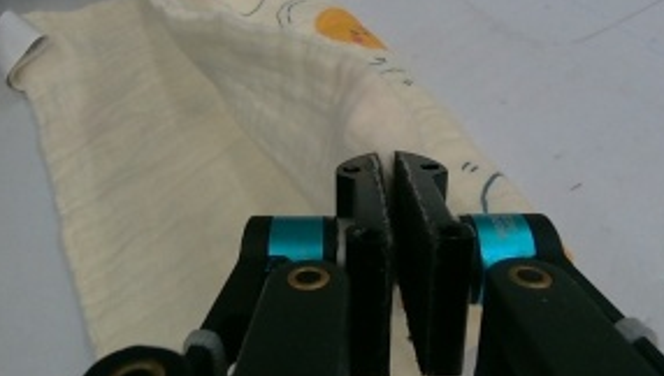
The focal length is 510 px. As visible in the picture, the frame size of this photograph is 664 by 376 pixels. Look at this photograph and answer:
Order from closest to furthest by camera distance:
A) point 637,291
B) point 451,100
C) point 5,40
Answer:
point 637,291
point 451,100
point 5,40

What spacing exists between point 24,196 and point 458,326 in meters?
0.228

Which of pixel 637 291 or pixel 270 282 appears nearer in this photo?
pixel 270 282

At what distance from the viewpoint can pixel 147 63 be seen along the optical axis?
27.7cm

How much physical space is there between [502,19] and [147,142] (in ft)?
0.594

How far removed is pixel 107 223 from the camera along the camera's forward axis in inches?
8.52

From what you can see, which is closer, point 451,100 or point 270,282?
point 270,282

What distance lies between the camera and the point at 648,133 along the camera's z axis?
0.190 m

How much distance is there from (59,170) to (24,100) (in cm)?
6.9

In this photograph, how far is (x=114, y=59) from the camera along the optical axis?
286mm

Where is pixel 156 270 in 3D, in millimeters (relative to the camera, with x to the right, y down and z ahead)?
(-68, 32, 198)

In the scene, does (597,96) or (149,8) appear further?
(149,8)

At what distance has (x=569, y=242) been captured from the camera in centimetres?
17.2

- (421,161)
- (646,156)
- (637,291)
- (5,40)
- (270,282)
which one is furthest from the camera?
(5,40)

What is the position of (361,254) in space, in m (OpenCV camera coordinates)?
(0.005, 0.010, 0.078)

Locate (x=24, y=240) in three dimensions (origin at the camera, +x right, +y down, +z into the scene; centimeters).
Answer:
(-13.5, 2.3, 22.1)

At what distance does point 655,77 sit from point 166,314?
8.49 inches

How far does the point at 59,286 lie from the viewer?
0.667 ft

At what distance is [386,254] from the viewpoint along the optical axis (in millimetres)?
78

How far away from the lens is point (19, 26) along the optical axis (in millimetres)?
283

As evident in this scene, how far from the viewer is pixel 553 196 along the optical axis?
0.600 feet

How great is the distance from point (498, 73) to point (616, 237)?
0.293 feet

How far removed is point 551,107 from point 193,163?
155 mm
